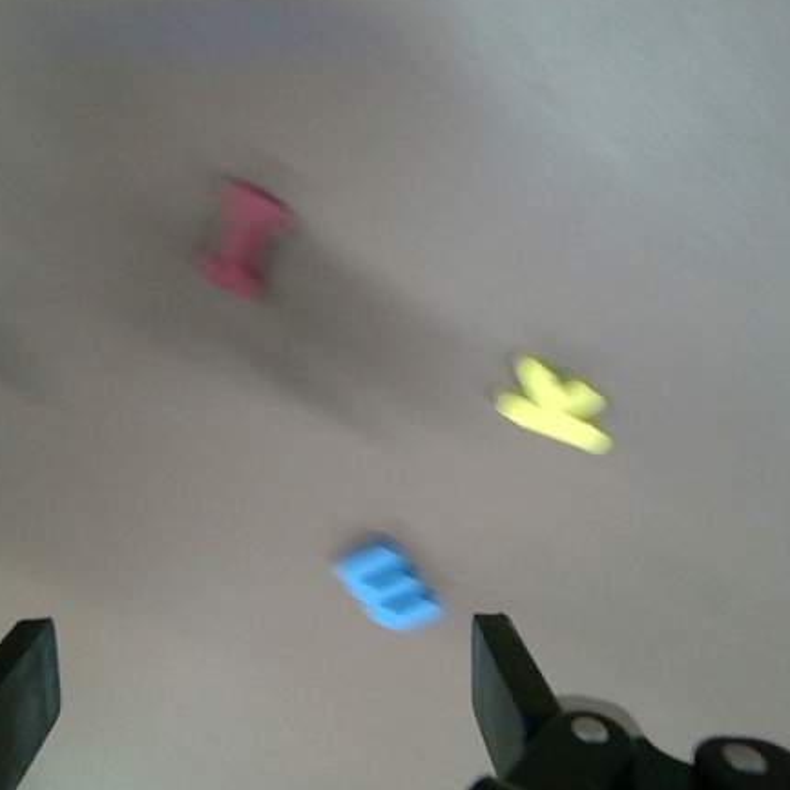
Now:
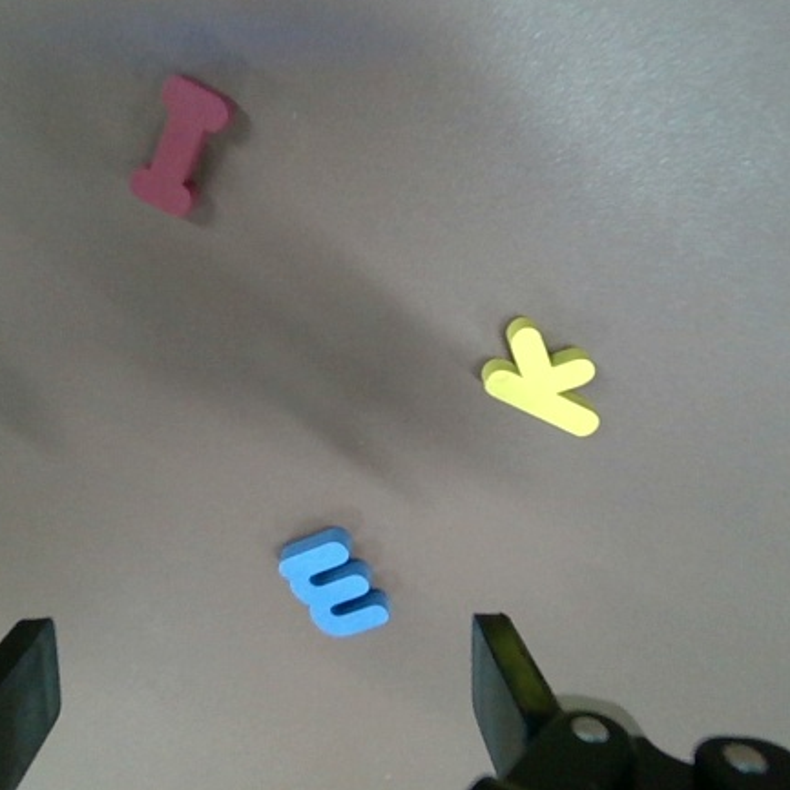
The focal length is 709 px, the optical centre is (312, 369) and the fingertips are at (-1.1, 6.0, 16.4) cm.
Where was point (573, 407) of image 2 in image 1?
[589, 430]
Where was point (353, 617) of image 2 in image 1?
[407, 613]
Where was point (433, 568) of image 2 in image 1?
[475, 567]
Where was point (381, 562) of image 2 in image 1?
[429, 564]
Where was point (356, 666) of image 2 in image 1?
[415, 658]
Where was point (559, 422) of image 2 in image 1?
[577, 442]
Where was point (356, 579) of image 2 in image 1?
[405, 579]
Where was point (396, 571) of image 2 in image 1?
[444, 572]
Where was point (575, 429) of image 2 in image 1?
[593, 449]
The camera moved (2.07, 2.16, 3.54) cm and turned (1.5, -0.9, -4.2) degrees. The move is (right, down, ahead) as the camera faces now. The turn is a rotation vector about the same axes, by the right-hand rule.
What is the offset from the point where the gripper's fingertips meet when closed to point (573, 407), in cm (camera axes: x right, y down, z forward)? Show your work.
Match in image 1: (589, 430)
Lens distortion: small
Corrected for the turn = (589, 430) rotated by (-1.5, 0.9, 4.2) degrees = (597, 470)
Disparity in y = 470 - 407 = 63 px
Pixels from centre = 470 - 369 = 101 px
Depth = (focal length · move down - pixels from centre · move ahead) / disparity = (709 · 2.16 - 101 · 3.54) / 63 = (1531.44 - 357.54) / 63 = 1173.9 / 63 = 18.6 cm
Right of the camera = (x - centre x) · depth / focal length = (573 - 312) · 18.6 / 709 = 6.8 cm
Down from the camera = (y - centre y) · depth / focal length = (407 - 369) · 18.6 / 709 = 1.0 cm
From the fingertips = (right, down, depth) - fingertips = (6.8, 1.0, 18.6) - (-1.1, 6.0, 16.4) = (7.9, -5.0, 2.2) cm
Between the fingers? no
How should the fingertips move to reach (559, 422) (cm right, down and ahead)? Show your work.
Match in image 1: (577, 442)
Lens distortion: small
Corrected for the turn = (577, 442) rotated by (-1.5, 0.9, 4.2) degrees = (584, 481)
Disparity in y = 481 - 422 = 59 px
Pixels from centre = 481 - 369 = 112 px
Depth = (focal length · move down - pixels from centre · move ahead) / disparity = (709 · 2.16 - 112 · 3.54) / 59 = (1531.44 - 396.48) / 59 = 1134.96 / 59 = 19.2 cm
Right of the camera = (x - centre x) · depth / focal length = (559 - 312) · 19.2 / 709 = 6.7 cm
Down from the camera = (y - centre y) · depth / focal length = (422 - 369) · 19.2 / 709 = 1.4 cm
From the fingertips = (right, down, depth) - fingertips = (6.7, 1.4, 19.2) - (-1.1, 6.0, 16.4) = (7.8, -4.6, 2.8) cm
Between the fingers? no
